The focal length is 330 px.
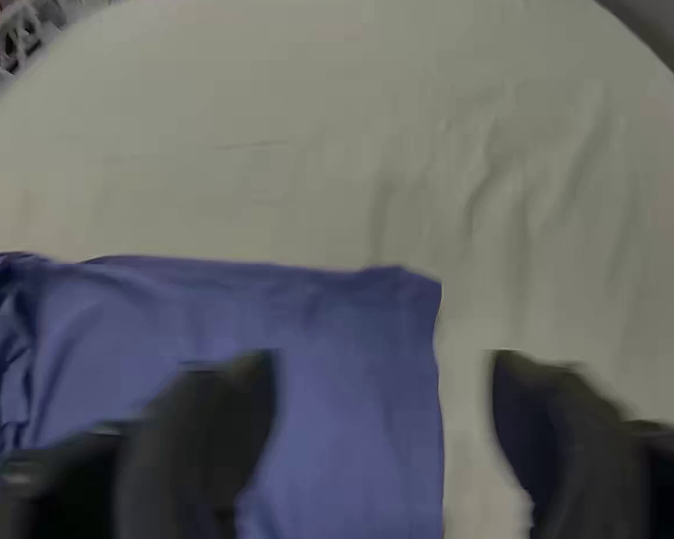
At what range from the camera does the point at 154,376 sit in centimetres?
20.5

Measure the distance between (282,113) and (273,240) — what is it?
0.515ft

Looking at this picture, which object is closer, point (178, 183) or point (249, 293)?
point (249, 293)

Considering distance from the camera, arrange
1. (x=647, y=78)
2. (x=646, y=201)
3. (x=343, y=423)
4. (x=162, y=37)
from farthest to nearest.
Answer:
1. (x=162, y=37)
2. (x=647, y=78)
3. (x=646, y=201)
4. (x=343, y=423)

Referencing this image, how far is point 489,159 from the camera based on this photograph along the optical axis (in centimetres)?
26.5

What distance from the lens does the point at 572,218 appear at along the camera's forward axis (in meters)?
0.23

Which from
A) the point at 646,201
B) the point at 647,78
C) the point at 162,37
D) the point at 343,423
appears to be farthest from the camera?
the point at 162,37

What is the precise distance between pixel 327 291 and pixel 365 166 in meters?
0.12

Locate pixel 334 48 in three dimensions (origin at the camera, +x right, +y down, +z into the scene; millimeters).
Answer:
(-11, -295, 375)

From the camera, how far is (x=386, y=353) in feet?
0.67

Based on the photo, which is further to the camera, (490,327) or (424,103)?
(424,103)

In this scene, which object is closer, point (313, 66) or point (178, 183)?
point (178, 183)

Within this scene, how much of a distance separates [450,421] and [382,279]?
0.10 m

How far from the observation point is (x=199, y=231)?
0.26 m

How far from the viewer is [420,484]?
16.9cm

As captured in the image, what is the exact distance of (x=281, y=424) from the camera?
7.41 inches

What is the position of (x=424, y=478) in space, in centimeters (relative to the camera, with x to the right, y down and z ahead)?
(4.7, 12.8, 17.0)

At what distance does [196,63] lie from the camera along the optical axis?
398mm

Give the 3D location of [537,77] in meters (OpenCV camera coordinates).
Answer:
(0.257, -0.241, 0.317)

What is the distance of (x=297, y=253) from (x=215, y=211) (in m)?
0.09

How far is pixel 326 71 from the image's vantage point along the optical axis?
0.35 meters

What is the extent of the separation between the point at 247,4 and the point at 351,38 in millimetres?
311

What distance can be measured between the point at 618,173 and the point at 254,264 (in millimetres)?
360
